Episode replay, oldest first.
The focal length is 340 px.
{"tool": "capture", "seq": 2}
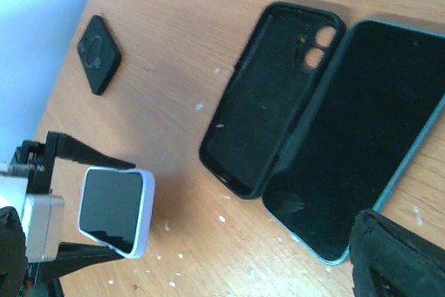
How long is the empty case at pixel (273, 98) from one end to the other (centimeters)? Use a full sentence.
The estimate for the length of the empty case at pixel (273, 98) is 15.2 cm.
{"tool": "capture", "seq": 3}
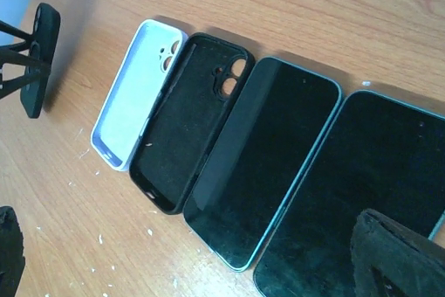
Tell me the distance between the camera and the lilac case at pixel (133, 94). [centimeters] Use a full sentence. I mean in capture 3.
Relative to the camera, the lilac case at pixel (133, 94) sits at a depth of 35.8 cm.
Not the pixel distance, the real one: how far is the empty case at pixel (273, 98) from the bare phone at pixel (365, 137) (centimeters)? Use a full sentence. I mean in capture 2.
The empty case at pixel (273, 98) and the bare phone at pixel (365, 137) sit about 7.7 cm from each other.
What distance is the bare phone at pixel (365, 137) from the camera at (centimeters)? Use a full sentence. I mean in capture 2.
The distance between the camera and the bare phone at pixel (365, 137) comes out to 20.4 cm.
